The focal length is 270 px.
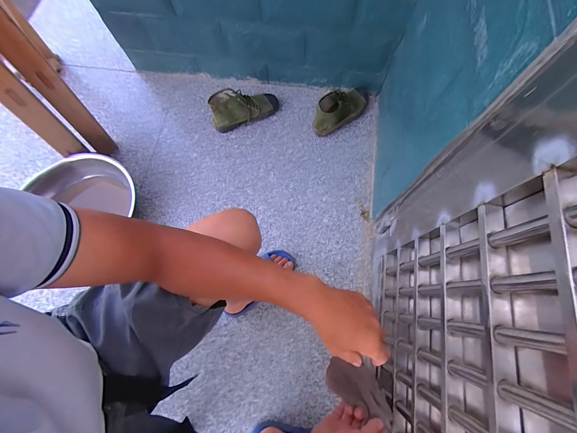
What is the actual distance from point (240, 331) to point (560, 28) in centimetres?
84.4

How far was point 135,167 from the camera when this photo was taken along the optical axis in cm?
93.1

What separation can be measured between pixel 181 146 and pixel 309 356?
81.2 cm

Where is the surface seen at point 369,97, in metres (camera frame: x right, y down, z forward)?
(0.320, -0.465, 1.044)

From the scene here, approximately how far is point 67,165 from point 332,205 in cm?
84.3

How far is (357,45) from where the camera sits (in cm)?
89.9

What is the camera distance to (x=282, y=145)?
3.238ft

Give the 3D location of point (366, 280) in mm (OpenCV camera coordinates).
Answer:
(245, 199, 833)

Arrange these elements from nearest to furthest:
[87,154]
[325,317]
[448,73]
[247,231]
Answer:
1. [325,317]
2. [247,231]
3. [448,73]
4. [87,154]

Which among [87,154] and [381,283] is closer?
[381,283]

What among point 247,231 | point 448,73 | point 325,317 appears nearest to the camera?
point 325,317

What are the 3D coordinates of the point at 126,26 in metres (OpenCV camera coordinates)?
(-0.500, -0.587, 0.823)

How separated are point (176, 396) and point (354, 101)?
1.086 m

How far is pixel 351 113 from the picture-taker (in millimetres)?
979

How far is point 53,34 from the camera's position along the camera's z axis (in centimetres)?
104.4

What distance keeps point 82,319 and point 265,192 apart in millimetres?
632

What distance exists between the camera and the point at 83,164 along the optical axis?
83.1 centimetres

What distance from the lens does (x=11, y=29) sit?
587mm

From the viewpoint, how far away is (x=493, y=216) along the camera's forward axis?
1.154 ft

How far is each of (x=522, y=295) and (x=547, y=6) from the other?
0.308m

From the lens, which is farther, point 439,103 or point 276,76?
point 276,76

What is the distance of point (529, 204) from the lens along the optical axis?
318 mm

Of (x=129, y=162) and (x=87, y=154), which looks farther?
(x=129, y=162)
